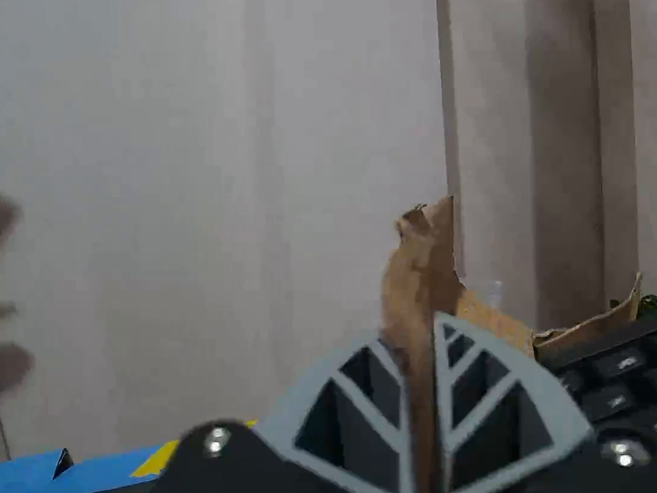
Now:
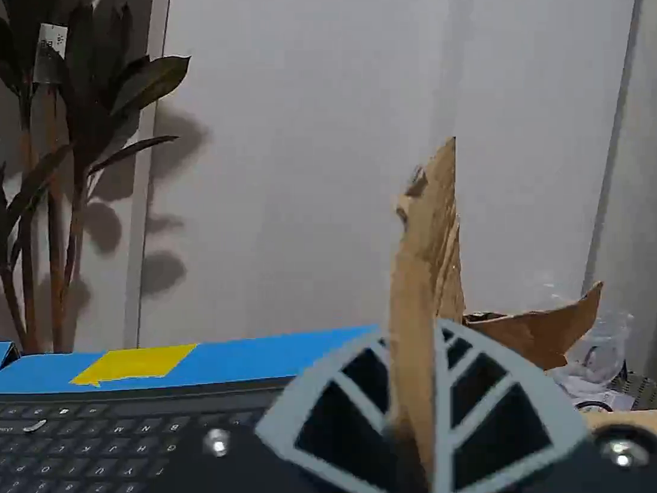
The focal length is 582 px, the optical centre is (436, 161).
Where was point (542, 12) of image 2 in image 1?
[343, 3]
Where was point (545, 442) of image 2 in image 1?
on the gripper
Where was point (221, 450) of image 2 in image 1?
on the gripper
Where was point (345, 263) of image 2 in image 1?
[203, 307]
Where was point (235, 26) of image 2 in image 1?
[19, 84]
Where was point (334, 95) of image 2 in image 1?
[145, 133]
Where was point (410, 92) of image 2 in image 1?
[227, 112]
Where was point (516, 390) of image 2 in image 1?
on the gripper
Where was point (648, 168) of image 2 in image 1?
[491, 135]
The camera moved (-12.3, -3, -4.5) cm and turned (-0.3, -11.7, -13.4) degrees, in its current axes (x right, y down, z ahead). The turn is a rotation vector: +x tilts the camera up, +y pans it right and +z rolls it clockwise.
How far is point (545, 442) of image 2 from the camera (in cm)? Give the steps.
In image 1: it moves with the camera, so can't triangulate
Depth by eye ≈ 8.0 cm
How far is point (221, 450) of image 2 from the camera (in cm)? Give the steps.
In image 1: it moves with the camera, so can't triangulate
Depth by eye ≈ 7.7 cm
